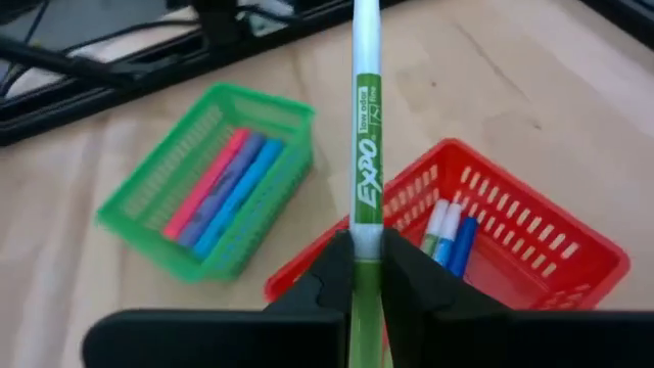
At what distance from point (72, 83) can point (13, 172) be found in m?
0.128

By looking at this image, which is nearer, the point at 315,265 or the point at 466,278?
the point at 315,265

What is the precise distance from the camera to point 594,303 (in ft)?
0.461

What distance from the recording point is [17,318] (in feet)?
0.921

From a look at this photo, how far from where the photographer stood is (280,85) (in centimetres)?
36.0

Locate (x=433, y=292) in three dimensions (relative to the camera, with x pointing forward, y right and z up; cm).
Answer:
(6.4, 2.0, -2.1)

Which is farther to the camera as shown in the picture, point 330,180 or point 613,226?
point 330,180

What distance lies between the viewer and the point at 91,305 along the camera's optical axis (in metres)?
0.270

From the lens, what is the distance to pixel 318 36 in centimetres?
38.8

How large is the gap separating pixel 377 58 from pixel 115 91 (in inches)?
15.98

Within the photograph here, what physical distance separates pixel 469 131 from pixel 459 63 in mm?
82

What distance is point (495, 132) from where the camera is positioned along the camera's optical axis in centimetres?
26.3

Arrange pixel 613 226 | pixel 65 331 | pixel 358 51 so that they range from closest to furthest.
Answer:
1. pixel 358 51
2. pixel 613 226
3. pixel 65 331

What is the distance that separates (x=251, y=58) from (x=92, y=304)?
300mm

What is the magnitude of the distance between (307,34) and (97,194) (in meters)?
0.290

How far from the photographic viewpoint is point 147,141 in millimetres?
365

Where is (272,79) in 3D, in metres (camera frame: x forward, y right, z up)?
(0.370, -0.063, 0.118)

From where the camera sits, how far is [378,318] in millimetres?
92

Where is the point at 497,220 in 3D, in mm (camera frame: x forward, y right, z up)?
(201, 103, -22)

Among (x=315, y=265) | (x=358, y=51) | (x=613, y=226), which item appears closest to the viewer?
(x=315, y=265)

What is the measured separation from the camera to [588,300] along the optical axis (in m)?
0.142

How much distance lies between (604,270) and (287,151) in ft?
0.638

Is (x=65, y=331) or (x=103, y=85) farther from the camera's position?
(x=103, y=85)
